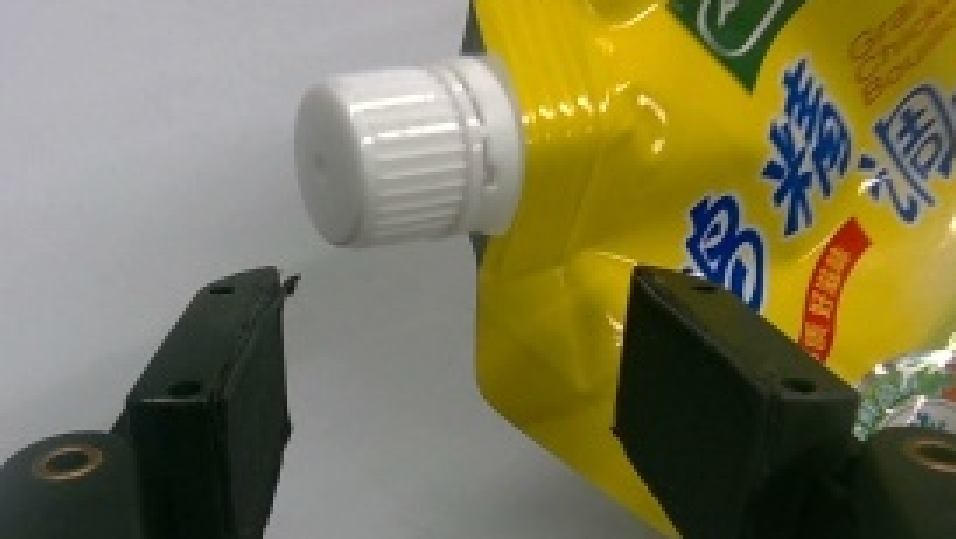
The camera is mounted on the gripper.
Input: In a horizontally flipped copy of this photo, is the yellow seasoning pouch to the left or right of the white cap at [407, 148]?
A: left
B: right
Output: A
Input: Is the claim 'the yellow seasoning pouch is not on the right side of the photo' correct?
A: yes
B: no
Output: B
